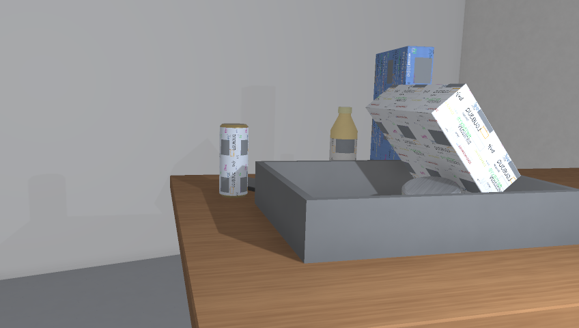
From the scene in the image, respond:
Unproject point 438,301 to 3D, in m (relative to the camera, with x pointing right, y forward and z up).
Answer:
(0.144, 0.457, -0.133)

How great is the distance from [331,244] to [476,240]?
0.20 meters

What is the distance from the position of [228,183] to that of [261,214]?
12.9cm

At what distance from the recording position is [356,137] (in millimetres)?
1018

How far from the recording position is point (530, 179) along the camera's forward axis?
725 millimetres

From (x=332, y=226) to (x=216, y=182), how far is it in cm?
50.8

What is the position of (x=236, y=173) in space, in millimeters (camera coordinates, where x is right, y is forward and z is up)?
(-96, 859, -17)

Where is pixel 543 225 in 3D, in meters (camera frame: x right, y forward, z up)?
(0.339, 0.631, -0.082)

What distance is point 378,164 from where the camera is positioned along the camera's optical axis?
0.87m

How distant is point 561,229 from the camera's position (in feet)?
2.10

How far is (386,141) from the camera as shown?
3.301 ft

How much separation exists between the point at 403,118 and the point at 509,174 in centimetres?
16.9

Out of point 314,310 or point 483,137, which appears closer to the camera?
point 314,310

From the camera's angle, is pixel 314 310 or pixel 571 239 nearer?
pixel 314 310

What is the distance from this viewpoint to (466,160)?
0.65 meters

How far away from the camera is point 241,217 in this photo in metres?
0.74

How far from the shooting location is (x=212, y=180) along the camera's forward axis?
1.03 m

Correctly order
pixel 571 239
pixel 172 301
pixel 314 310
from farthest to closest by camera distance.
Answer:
pixel 172 301 > pixel 571 239 > pixel 314 310

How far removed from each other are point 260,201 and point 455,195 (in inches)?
12.70

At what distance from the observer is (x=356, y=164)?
33.88 inches

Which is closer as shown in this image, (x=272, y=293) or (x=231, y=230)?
(x=272, y=293)

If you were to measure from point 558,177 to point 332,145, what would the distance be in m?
0.63

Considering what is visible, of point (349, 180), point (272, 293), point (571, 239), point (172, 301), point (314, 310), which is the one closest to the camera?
point (314, 310)
